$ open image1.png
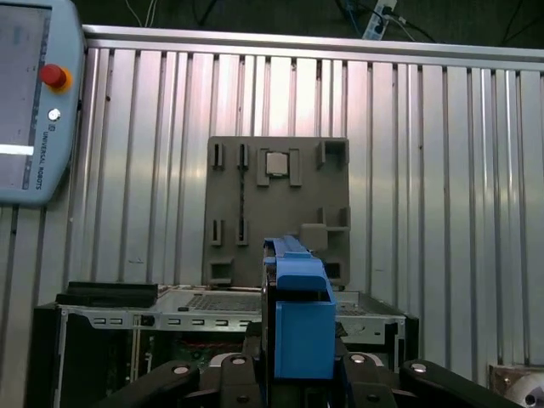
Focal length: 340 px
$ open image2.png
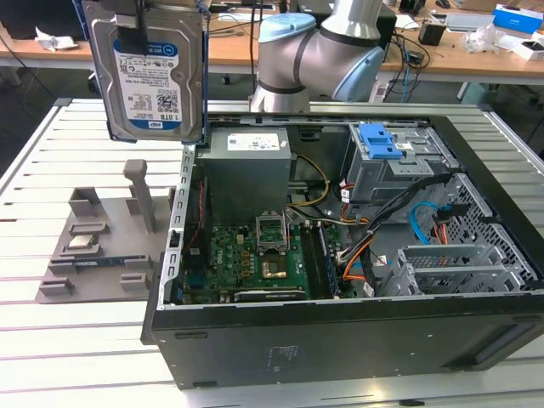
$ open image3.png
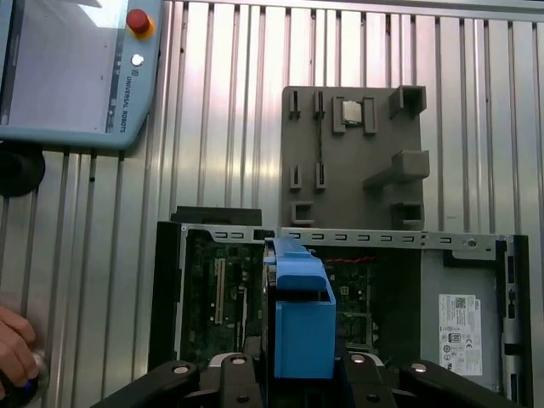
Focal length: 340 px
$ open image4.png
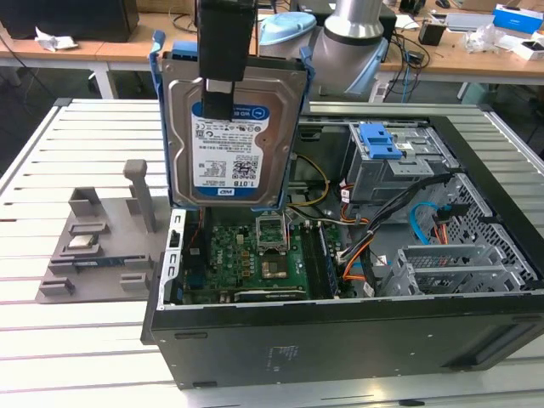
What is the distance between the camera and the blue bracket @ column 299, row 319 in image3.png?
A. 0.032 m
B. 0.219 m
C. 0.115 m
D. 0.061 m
C. 0.115 m
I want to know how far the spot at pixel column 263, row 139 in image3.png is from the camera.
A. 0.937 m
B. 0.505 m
B. 0.505 m
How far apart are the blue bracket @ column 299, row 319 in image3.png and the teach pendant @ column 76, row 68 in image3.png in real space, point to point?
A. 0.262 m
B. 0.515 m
B. 0.515 m
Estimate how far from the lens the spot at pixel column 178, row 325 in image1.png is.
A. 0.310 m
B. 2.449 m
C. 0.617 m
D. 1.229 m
A. 0.310 m
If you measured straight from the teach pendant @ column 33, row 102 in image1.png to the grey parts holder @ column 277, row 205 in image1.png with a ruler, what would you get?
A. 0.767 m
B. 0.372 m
B. 0.372 m
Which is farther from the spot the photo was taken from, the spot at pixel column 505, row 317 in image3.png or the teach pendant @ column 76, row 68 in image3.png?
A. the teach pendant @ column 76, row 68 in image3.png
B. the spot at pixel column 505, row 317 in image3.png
A. the teach pendant @ column 76, row 68 in image3.png
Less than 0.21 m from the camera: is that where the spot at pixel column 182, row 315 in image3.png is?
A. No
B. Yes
A. No
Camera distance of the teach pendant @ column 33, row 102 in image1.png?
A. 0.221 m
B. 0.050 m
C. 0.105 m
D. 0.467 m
D. 0.467 m
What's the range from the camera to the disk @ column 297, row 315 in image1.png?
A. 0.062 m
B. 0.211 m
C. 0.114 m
C. 0.114 m
